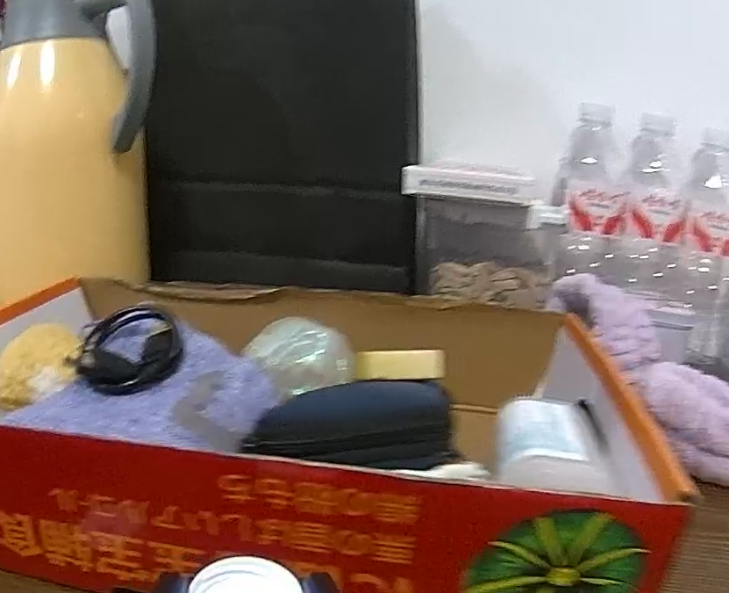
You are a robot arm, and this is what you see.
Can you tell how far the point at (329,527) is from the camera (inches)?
7.3 inches

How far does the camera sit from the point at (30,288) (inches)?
17.2 inches

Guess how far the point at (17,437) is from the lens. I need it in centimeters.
19.1 centimeters

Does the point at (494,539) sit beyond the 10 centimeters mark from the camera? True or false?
true

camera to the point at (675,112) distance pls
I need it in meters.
0.582 meters

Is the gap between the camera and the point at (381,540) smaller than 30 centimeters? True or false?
true

